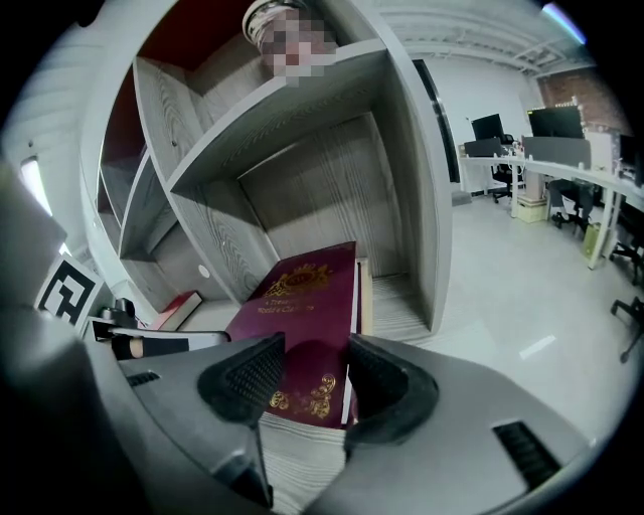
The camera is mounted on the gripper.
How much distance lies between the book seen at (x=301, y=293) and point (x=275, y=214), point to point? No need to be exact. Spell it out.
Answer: nineteen centimetres
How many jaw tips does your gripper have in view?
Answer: Two
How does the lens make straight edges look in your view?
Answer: Curved, like a fisheye
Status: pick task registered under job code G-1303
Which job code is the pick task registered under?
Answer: G-1303
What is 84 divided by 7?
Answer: 12
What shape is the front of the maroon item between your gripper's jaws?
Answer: It is rectangular.
